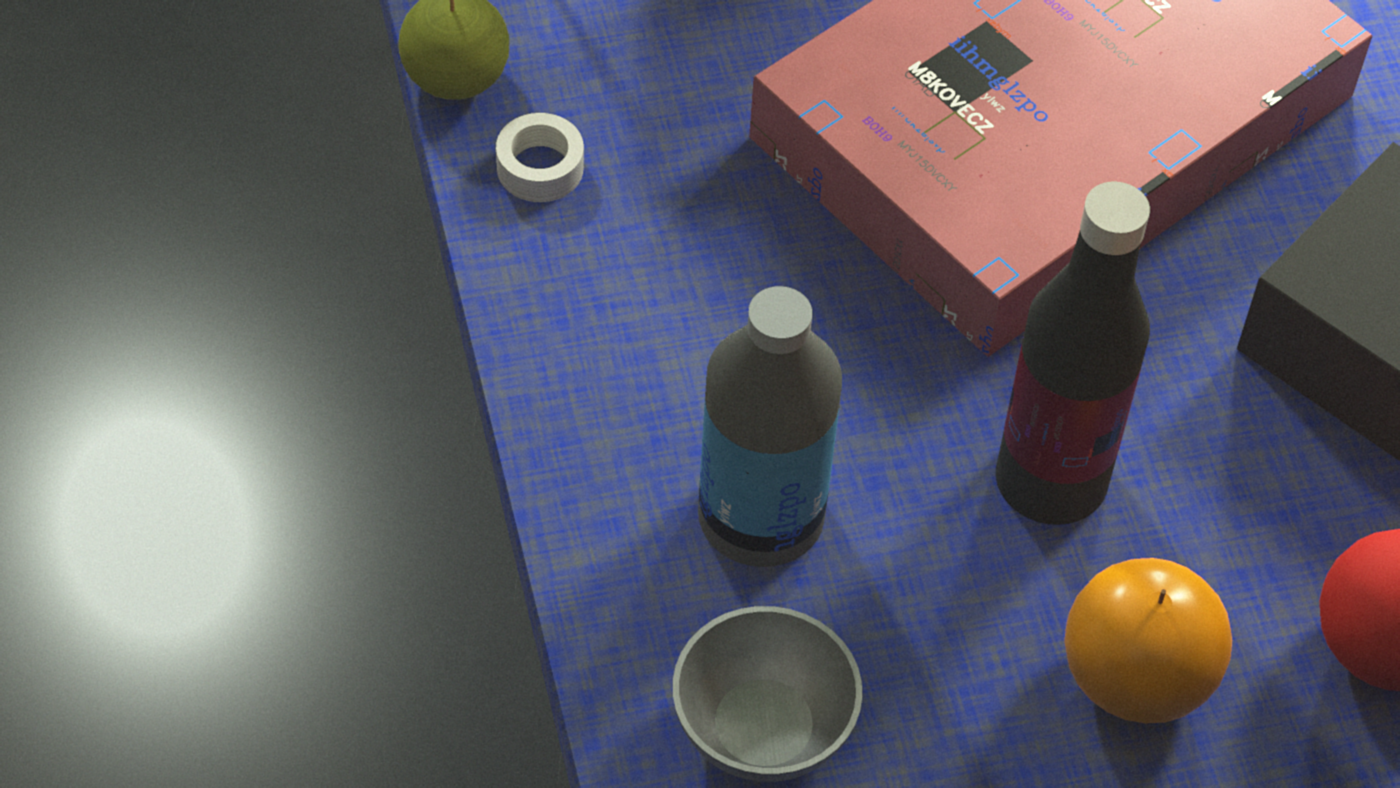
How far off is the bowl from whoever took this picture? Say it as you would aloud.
Five feet.
